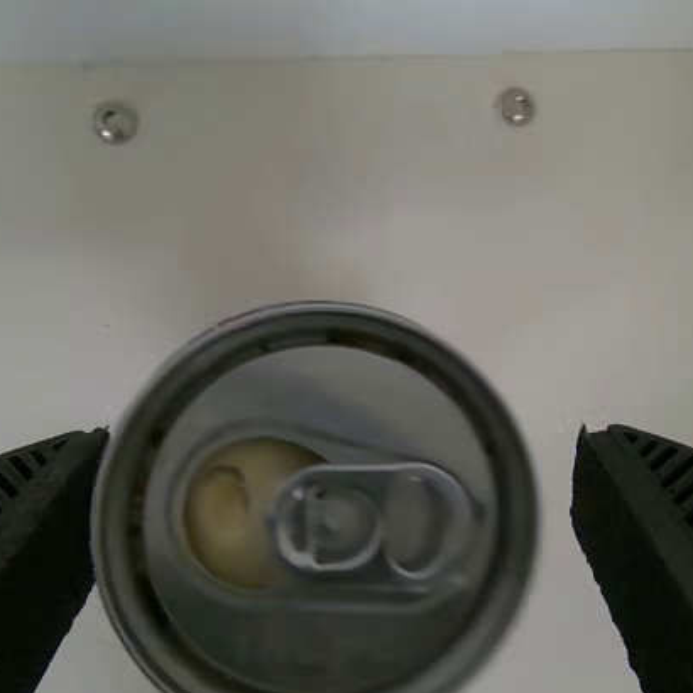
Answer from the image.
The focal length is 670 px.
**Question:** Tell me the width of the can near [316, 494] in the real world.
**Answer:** 5 cm.

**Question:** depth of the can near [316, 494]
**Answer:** 8 cm.

